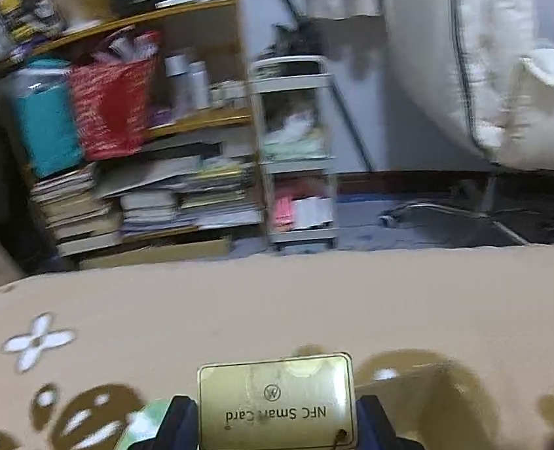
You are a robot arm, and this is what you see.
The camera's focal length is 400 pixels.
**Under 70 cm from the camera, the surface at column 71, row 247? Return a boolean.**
False

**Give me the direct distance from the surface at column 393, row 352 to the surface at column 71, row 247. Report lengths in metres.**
1.109 m

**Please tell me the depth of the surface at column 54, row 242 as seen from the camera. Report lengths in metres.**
1.174 m

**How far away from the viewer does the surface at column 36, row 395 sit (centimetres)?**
37.2 cm

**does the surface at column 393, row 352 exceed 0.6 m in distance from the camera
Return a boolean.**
False

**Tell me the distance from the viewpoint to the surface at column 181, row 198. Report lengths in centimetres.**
121.8 cm

